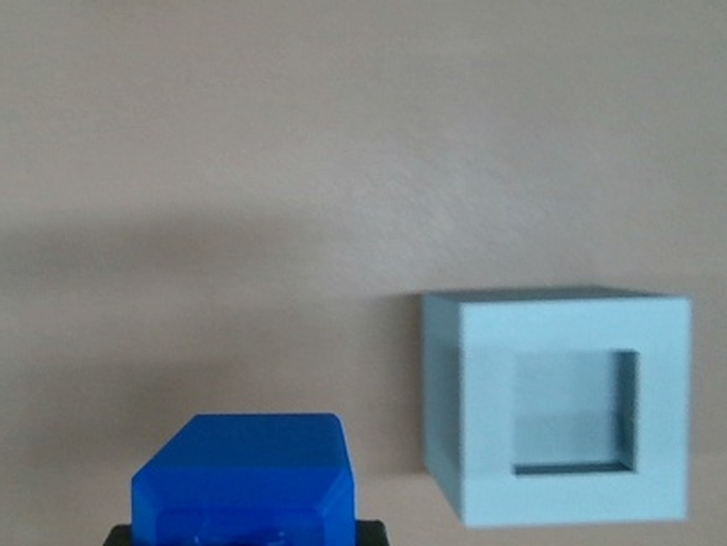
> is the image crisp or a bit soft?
a bit soft and grainy
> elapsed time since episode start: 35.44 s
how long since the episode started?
It's been 35.44 s since the episode started.
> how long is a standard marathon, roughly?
about 42.2 km
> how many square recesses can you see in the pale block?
There is one square recess visible.
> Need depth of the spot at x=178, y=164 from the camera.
It's about 33.3 cm away.
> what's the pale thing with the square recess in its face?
a light blue cube-shaped block
